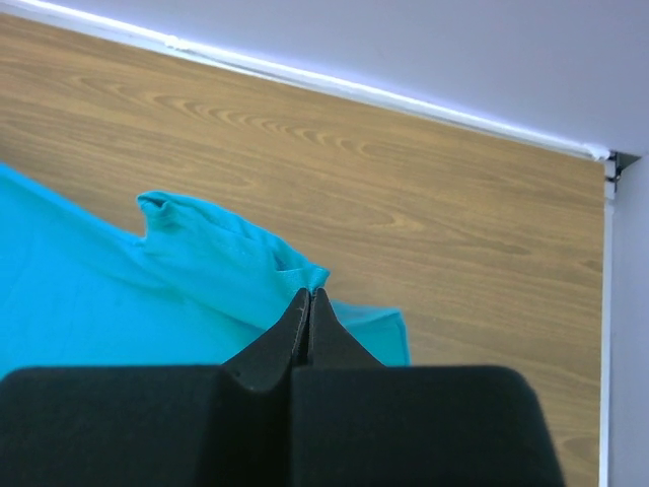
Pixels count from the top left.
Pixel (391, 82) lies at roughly 0.45 meters from the camera.
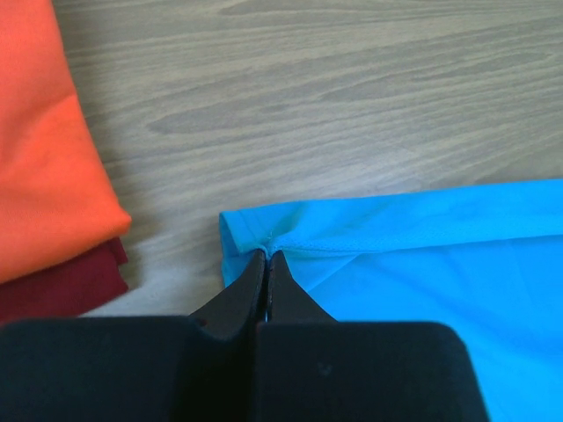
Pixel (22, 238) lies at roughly 0.13 meters from the camera.
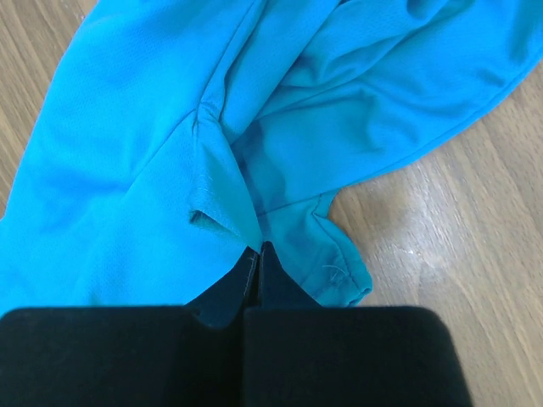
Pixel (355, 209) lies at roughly 0.18 meters from the camera.
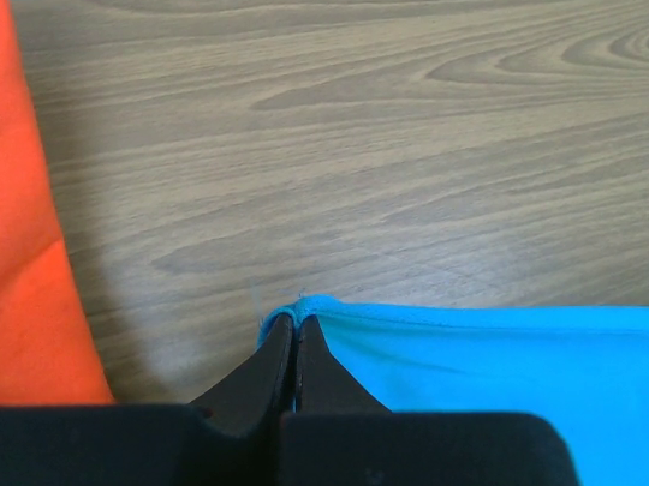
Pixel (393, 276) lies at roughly 0.24 meters from the camera.
